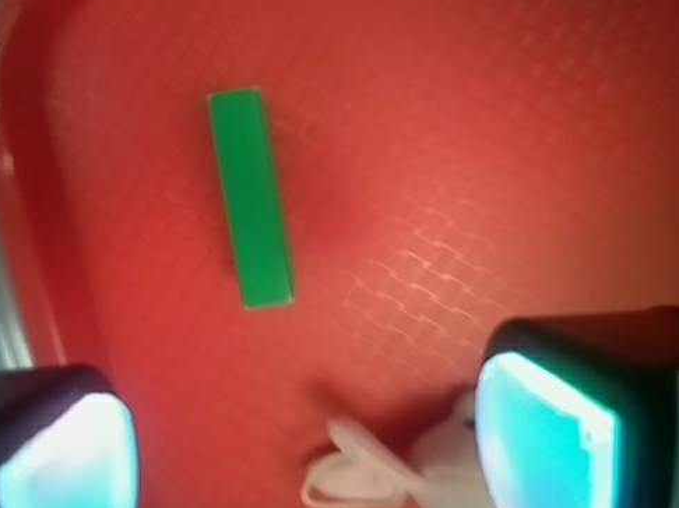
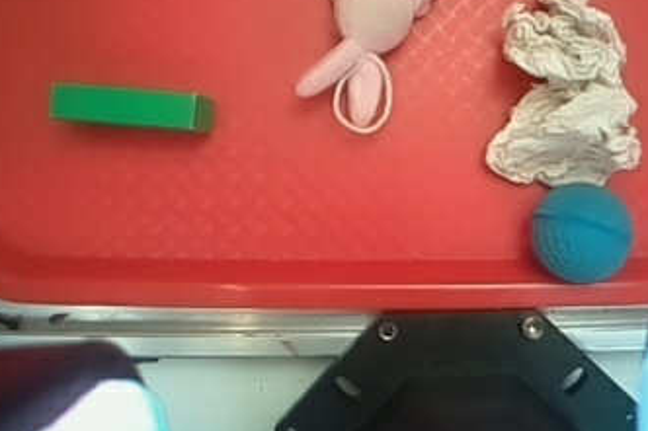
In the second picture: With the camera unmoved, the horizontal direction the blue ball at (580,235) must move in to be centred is left.
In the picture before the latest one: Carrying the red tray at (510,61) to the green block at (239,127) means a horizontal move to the left in the frame.
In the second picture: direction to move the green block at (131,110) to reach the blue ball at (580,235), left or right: right
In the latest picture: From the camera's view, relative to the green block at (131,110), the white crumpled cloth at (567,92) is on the right.
